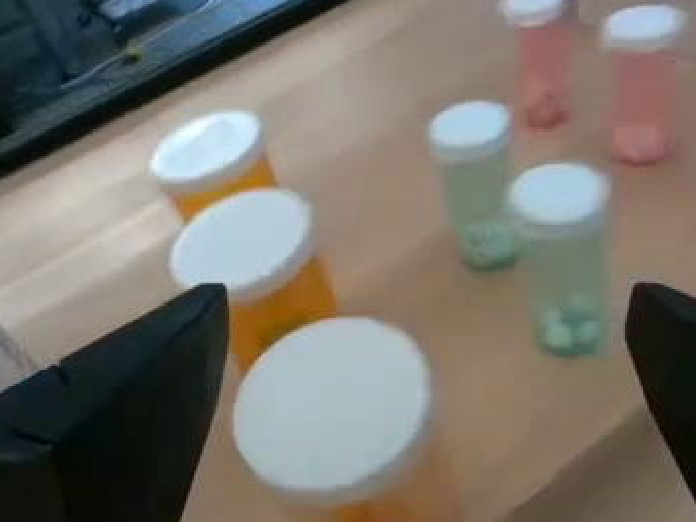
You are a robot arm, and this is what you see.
When pixel columns are numbered from the left, which object has the smaller column index, the small teal bottle seen at (557, 191) or the white cap seen at (336, 389)? -> the white cap
Which of the small teal bottle seen at (557, 191) or the white cap seen at (336, 389) has the larger y coordinate if y increases downward in the image? -> the white cap
Tapping the small teal bottle seen at (557, 191) on its left side as the camera sees it: will that move the small teal bottle seen at (557, 191) away from the white cap seen at (336, 389)? -> yes
Reading the picture upward from its lower edge, which comes last, the white cap seen at (336, 389) or the small teal bottle seen at (557, 191)? -> the small teal bottle
